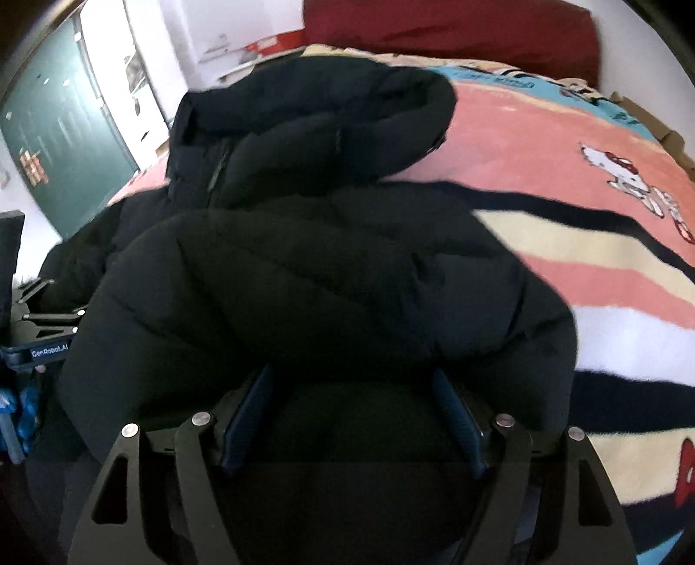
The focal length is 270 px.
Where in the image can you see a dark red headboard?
(447, 35)

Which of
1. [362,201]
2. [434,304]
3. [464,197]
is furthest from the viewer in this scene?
[464,197]

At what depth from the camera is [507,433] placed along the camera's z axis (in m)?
0.07

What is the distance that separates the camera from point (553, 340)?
9.5 cm

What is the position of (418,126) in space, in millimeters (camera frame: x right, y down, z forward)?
(53, -141, 185)

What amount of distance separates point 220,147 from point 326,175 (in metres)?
0.11

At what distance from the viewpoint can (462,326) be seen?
106 millimetres

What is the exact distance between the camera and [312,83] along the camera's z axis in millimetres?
252

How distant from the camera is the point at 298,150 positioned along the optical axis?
176mm

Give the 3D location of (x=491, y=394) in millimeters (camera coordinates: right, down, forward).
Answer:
(57, 41, 96)

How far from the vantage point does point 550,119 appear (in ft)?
1.12

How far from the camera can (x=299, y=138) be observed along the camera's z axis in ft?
0.57

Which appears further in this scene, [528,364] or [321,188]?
[321,188]

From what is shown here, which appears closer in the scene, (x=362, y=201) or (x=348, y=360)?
(x=348, y=360)

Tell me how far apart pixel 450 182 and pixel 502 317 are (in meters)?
0.18

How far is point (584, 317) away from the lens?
0.13 metres

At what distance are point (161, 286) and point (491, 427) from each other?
14.6cm

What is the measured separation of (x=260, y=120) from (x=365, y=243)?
0.851ft
